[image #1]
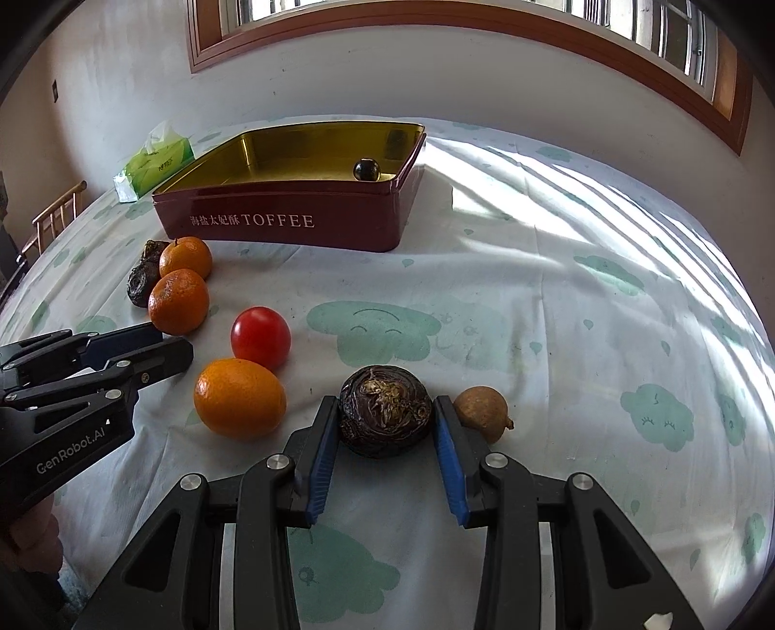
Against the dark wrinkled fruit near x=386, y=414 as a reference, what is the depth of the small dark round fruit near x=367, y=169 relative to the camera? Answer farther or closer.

Farther

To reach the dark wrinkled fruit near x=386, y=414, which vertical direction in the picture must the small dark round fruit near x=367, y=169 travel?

Down

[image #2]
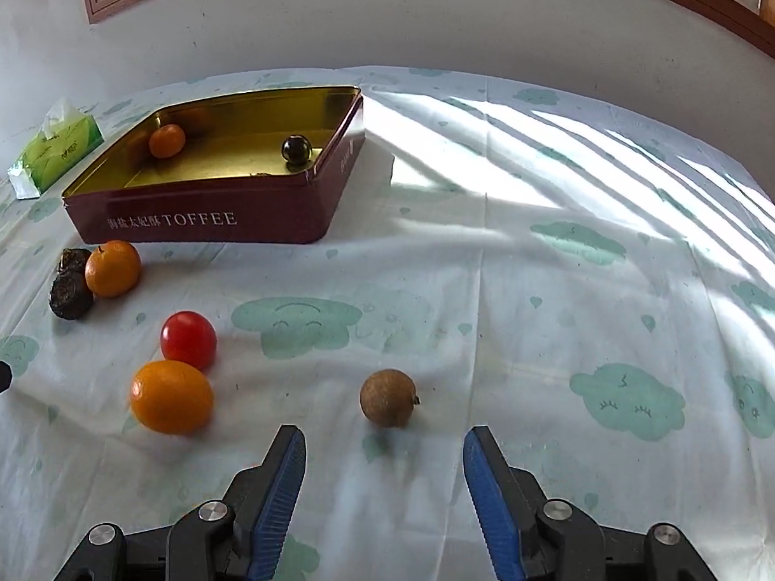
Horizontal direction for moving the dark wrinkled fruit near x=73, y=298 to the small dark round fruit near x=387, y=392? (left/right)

Right

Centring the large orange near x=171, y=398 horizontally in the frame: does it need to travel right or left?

Right

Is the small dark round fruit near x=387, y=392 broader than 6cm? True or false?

False

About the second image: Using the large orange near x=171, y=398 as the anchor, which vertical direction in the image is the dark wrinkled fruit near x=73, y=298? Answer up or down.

Up

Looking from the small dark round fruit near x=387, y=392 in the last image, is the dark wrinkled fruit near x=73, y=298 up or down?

Up

